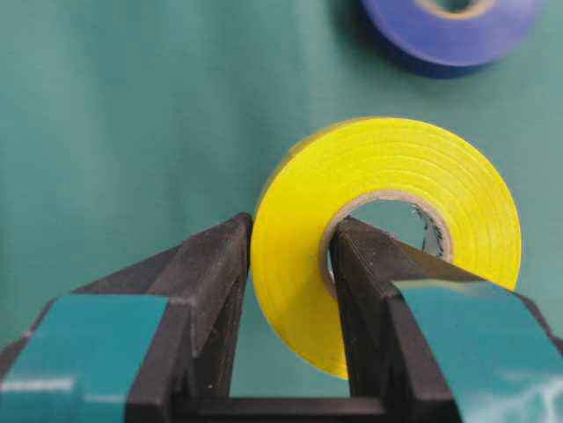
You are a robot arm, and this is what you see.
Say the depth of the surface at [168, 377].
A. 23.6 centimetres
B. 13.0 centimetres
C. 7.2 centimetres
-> C.
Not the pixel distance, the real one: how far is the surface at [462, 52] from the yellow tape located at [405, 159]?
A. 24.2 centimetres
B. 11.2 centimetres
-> B.
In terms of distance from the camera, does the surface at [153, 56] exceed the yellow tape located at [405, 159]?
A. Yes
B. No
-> A.
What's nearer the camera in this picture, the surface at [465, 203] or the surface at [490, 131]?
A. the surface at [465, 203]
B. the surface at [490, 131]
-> A.
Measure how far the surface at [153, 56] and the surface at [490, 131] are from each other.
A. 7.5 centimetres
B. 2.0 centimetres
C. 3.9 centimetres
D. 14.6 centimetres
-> D.
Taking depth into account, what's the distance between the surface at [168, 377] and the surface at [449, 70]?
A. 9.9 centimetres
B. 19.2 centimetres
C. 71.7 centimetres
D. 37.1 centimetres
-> B.
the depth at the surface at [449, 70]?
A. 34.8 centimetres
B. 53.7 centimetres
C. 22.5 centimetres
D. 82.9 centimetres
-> C.
